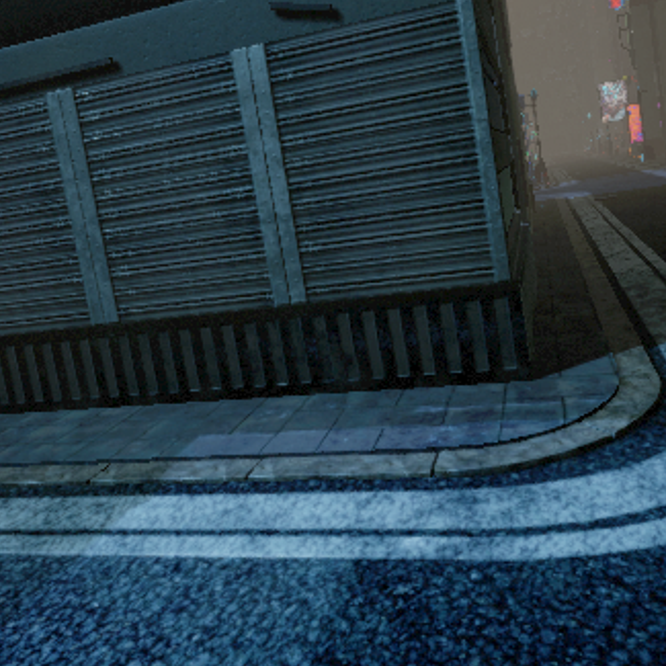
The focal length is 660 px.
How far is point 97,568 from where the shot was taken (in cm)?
382

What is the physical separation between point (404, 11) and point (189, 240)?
2.67 metres

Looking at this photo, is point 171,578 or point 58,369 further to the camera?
point 58,369

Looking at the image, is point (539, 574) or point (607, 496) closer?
point (539, 574)

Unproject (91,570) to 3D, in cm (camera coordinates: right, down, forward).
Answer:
(-130, 125, 381)

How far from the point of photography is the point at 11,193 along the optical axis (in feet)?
20.4

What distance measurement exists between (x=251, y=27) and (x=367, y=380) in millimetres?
3109

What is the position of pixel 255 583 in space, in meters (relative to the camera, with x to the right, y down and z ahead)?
(-0.37, 1.19, 3.42)

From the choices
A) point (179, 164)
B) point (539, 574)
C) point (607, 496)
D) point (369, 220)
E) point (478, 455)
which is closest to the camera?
point (539, 574)

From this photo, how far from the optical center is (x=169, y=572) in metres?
3.65

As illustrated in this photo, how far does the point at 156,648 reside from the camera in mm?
3088

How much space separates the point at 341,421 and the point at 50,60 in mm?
4165

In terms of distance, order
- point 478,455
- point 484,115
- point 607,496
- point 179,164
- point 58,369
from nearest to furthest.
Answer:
1. point 607,496
2. point 478,455
3. point 484,115
4. point 179,164
5. point 58,369

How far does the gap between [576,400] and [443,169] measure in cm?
197

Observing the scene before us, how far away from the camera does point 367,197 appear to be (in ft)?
17.1

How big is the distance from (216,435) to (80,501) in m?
1.04

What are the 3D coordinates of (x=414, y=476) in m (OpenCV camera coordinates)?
(0.51, 0.85, 4.18)

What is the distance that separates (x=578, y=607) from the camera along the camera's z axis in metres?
2.83

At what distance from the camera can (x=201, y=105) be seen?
5.42 metres

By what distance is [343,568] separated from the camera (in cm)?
340

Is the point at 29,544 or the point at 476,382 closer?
the point at 29,544

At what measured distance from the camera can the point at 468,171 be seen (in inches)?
194

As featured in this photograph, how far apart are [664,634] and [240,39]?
15.9 ft
